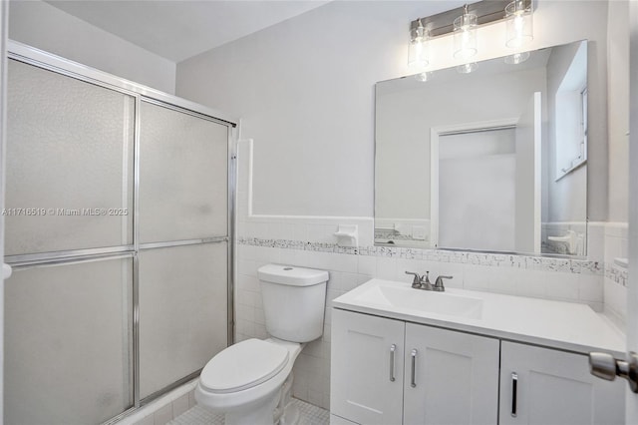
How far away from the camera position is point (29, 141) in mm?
1285

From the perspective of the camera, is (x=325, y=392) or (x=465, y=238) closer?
(x=465, y=238)

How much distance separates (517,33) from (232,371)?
1.98 metres

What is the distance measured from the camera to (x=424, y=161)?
161cm

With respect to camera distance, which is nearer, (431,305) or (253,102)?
(431,305)

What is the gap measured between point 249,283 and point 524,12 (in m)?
2.12

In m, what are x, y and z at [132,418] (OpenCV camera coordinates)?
(-0.97, 1.07, 1.60)

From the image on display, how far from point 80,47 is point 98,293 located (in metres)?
1.64

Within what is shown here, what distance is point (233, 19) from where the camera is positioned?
204cm

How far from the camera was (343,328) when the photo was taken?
1279mm

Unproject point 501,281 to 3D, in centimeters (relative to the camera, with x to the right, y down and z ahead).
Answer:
(83, 32, 141)

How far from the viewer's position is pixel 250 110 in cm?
218

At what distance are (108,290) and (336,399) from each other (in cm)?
123

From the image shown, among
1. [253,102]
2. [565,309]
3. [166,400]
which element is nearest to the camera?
[565,309]

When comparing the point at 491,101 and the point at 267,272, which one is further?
the point at 267,272

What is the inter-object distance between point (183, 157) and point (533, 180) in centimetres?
188

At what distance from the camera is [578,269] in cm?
127

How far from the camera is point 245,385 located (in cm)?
131

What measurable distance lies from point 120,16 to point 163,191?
122cm

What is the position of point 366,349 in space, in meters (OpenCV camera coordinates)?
(0.19, 0.55, 1.23)

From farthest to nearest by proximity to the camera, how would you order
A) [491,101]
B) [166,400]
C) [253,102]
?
1. [253,102]
2. [166,400]
3. [491,101]

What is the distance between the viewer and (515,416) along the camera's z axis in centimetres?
98

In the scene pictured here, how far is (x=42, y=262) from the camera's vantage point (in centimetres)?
133
